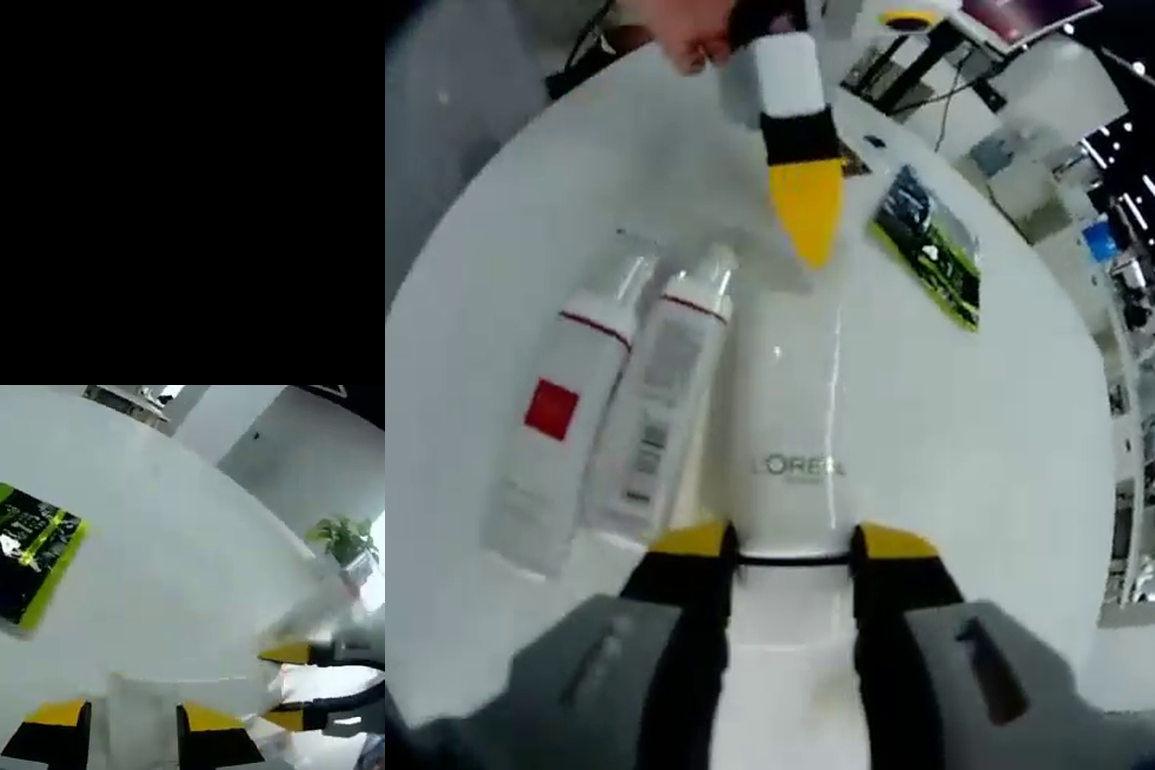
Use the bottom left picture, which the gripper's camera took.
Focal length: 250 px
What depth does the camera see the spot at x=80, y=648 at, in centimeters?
approx. 13.2 cm

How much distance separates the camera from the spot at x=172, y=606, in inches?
approx. 8.4 in

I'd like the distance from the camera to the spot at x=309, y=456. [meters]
approx. 2.424 m

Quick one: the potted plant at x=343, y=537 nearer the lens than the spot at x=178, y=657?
no

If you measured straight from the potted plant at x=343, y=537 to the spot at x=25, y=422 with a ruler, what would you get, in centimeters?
approx. 111.3 cm

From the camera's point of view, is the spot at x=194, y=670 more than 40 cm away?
no

